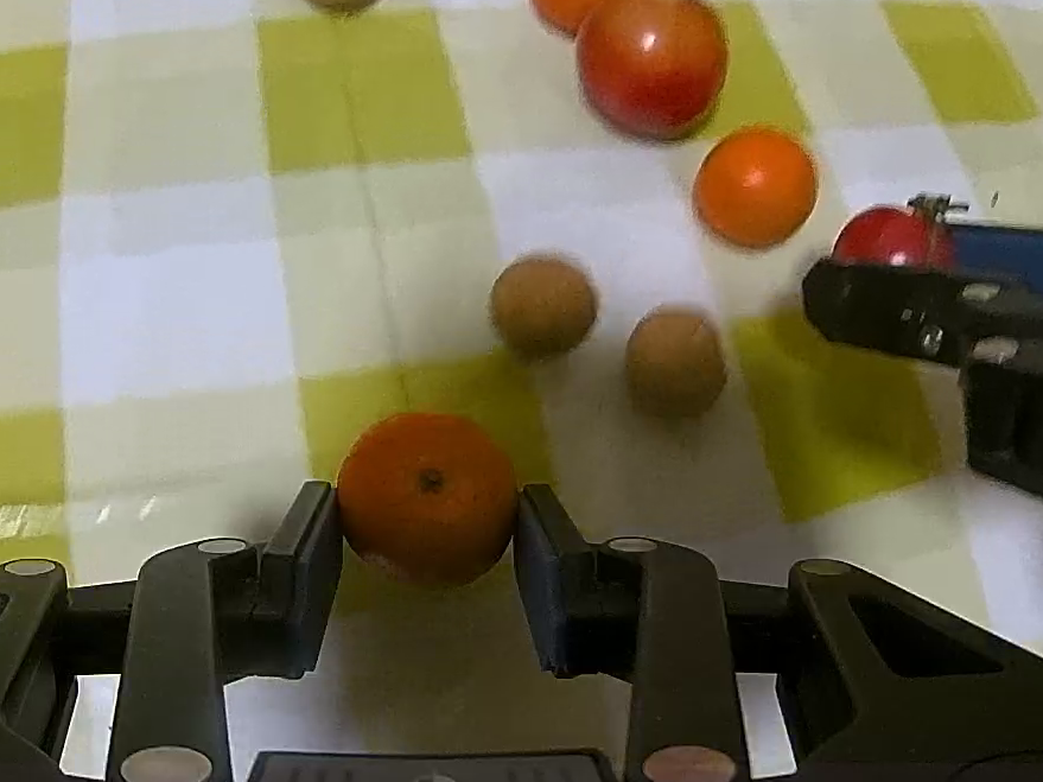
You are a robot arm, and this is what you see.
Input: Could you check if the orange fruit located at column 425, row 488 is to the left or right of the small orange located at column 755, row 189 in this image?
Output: left
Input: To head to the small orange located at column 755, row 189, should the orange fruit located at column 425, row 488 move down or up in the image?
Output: up
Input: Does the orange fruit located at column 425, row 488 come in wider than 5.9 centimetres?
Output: no
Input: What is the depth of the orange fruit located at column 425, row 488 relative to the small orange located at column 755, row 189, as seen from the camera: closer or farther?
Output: closer
